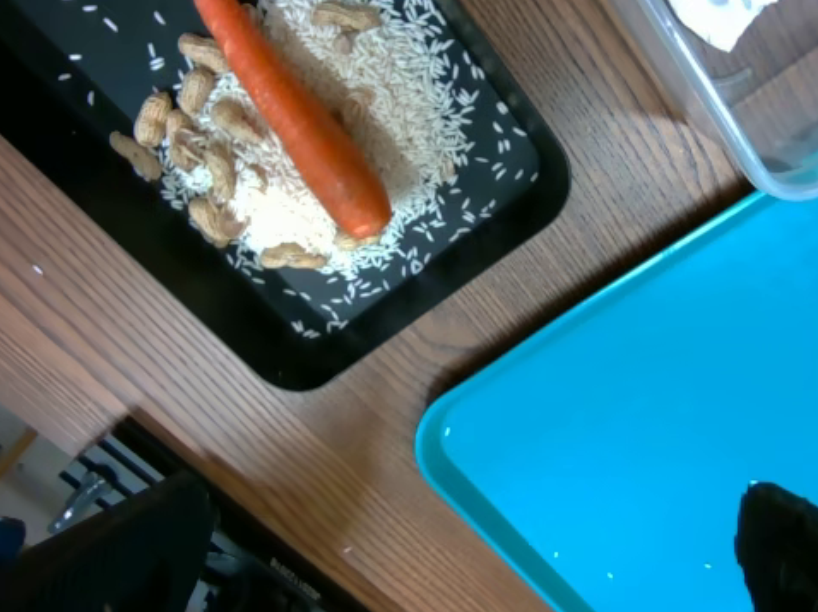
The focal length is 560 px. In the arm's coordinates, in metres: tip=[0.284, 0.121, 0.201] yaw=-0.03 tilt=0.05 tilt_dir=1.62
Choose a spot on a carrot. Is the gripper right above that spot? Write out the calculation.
Carrot: at (343, 180)
Going straight down, the gripper lands at: (476, 214)
Error right in the picture ~ -0.059 m
Error up in the picture ~ 0.023 m
Picture right, in the arm's axes = (cos(yaw), sin(yaw)) = (cos(-0.03), sin(-0.03)) = (1.000, -0.030)
Picture up, in the arm's axes = (-sin(yaw), cos(yaw)) = (0.030, 1.000)
Move = error right * picture right + error up * picture up = -0.059 * (1.000, -0.030) + 0.023 * (0.030, 1.000) = (-0.058, 0.025) m
Goal = tip + move = (0.284, 0.121) + (-0.058, 0.025) = (0.226, 0.146) m
Length of the move = sqrt((-0.058)**2 + 0.025**2) = 0.063 m
Lined up (within 0.02 m)? 0.063 >= 0.02, so no
